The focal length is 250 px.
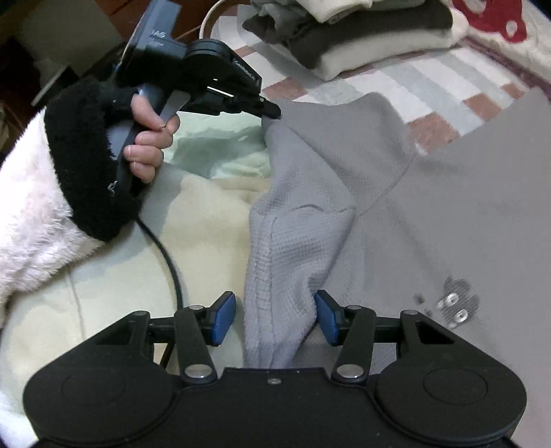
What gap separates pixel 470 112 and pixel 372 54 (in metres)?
0.189

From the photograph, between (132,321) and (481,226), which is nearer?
(132,321)

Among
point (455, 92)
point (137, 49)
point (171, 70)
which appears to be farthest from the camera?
point (455, 92)

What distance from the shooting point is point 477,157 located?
251 millimetres

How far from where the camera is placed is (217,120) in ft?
1.249

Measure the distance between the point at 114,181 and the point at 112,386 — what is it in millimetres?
185

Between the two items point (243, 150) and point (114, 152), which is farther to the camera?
point (243, 150)

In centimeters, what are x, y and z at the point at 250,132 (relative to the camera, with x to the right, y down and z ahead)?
(-3.1, -15.0, 34.6)

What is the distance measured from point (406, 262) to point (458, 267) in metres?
0.064

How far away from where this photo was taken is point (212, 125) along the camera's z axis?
1.235 ft

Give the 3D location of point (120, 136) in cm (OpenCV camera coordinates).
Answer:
(-12.7, -8.5, 17.6)

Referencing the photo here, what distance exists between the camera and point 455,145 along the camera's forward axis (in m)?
0.266

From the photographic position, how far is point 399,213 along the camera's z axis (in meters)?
0.251

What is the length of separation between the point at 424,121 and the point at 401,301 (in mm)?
260

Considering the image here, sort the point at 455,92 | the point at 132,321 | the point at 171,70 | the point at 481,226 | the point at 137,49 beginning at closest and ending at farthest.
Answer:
the point at 132,321, the point at 137,49, the point at 171,70, the point at 481,226, the point at 455,92

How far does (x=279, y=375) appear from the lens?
0.186 feet

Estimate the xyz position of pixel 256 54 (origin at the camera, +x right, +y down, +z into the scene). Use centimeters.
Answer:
(-3.7, -42.5, 48.8)

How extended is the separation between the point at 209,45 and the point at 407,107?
11.78 inches

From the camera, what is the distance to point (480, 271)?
0.681 feet

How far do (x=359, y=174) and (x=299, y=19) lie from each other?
0.257m

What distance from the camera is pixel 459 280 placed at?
213 mm

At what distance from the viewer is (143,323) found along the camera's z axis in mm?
80
